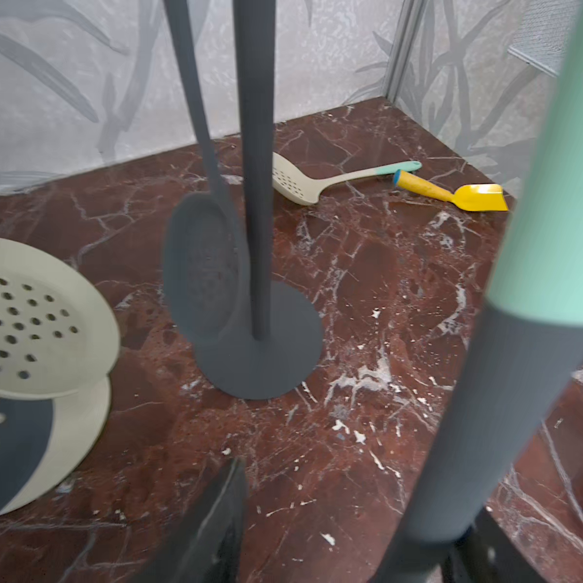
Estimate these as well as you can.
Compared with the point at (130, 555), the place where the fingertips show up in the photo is higher.
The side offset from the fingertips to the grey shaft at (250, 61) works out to 4 cm left.
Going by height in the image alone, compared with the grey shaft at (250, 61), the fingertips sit lower.
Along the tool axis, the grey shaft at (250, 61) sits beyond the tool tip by 12 cm.
